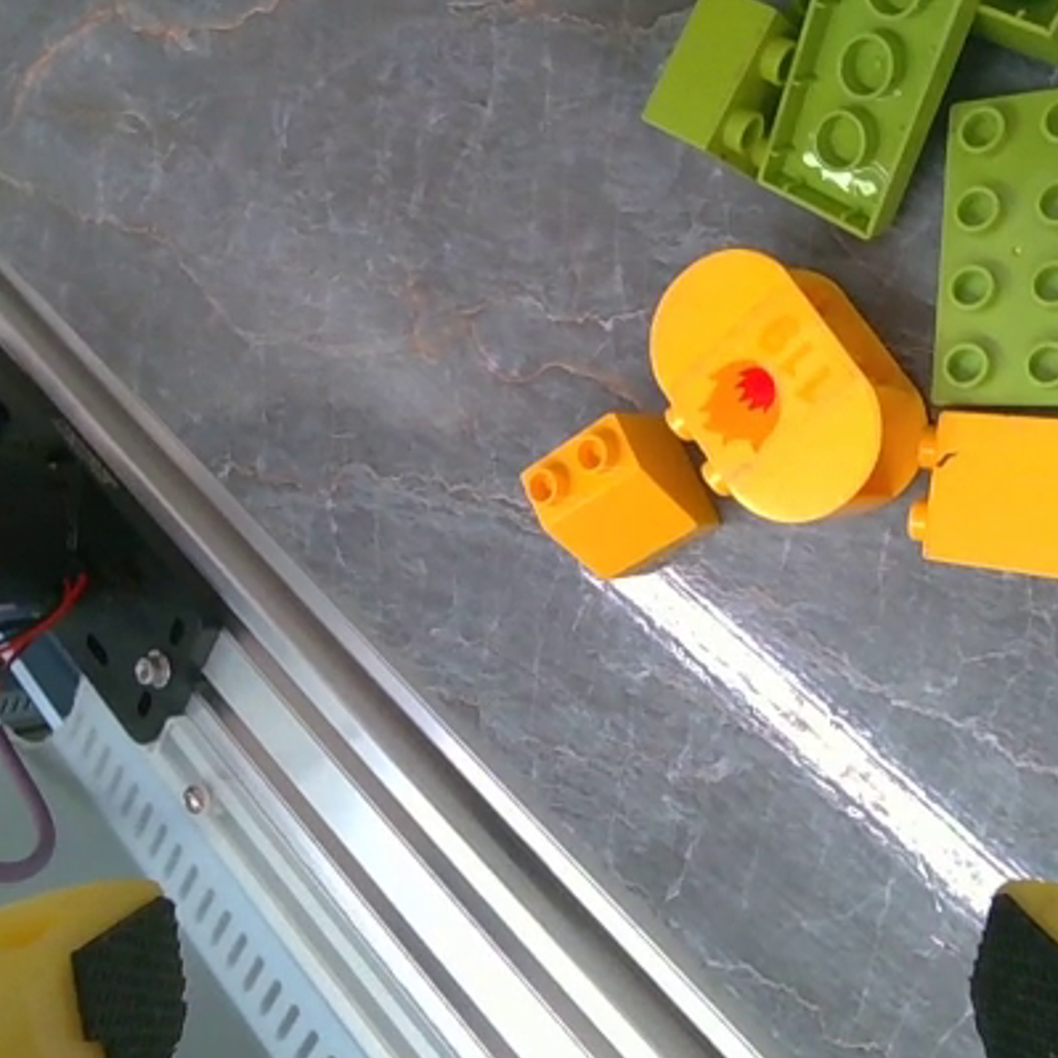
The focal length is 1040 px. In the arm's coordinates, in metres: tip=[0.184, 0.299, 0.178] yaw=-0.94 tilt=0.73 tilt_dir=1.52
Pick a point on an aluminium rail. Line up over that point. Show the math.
Aluminium rail: pixel (285, 719)
Where the gripper would land: (1000, 687)
Error right in the image ≈ -0.233 m
Error up in the image ≈ -0.033 m
Image right, in the arm's axes = (cos(yaw), sin(yaw)) = (cos(-0.94), sin(-0.94)) = (0.590, -0.808)
Image up, in the arm's axes = (-sin(yaw), cos(yaw)) = (0.808, 0.590)
Move = error right * image right + error up * image up = -0.233 * (0.590, -0.808) + (-0.033) * (0.808, 0.590) = (-0.164, 0.169) m
Target = tip + move = (0.184, 0.299) + (-0.164, 0.169) = (0.020, 0.468) m
Length of the move = sqrt((-0.164)^2 + 0.169^2) = 0.235 m
Lined up already (within 0.02 m)? 0.235 >= 0.02, so no
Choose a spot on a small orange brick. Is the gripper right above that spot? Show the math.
Small orange brick: pixel (621, 491)
Where the gripper would land: (1000, 687)
Error right in the image ≈ -0.080 m
Error up in the image ≈ 0.043 m
Image right, in the arm's axes = (cos(yaw), sin(yaw)) = (cos(-0.94), sin(-0.94)) = (0.590, -0.808)
Image up, in the arm's axes = (-sin(yaw), cos(yaw)) = (0.808, 0.590)
Move = error right * image right + error up * image up = -0.080 * (0.590, -0.808) + 0.043 * (0.808, 0.590) = (-0.012, 0.090) m
Target = tip + move = (0.184, 0.299) + (-0.012, 0.090) = (0.172, 0.389) m
Length of the move = sqrt((-0.012)^2 + 0.090^2) = 0.091 m
Lined up (within 0.02 m)? 0.091 >= 0.02, so no
